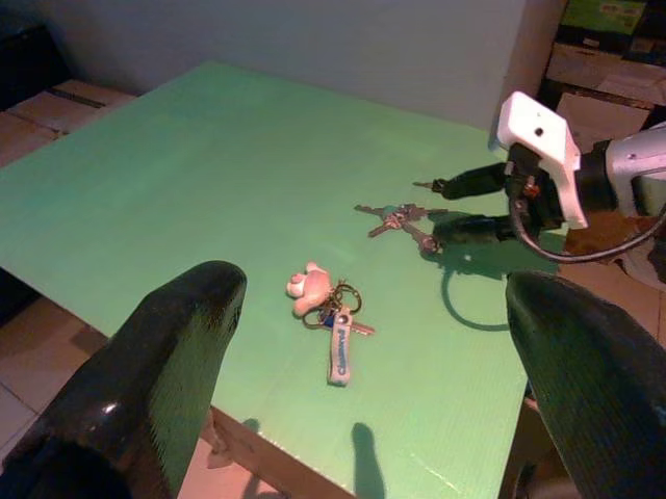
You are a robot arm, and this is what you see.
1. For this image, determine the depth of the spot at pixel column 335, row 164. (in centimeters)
It's roughly 50.9 cm from the lens.
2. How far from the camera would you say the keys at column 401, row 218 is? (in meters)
I'd estimate 0.441 m.
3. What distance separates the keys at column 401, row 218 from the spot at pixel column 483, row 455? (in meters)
It's about 0.236 m.
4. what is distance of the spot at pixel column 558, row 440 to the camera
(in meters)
It's roughly 0.079 m from the lens.
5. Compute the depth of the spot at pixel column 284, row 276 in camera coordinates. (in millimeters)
391 mm, roughly.
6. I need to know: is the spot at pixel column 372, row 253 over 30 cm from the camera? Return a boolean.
true
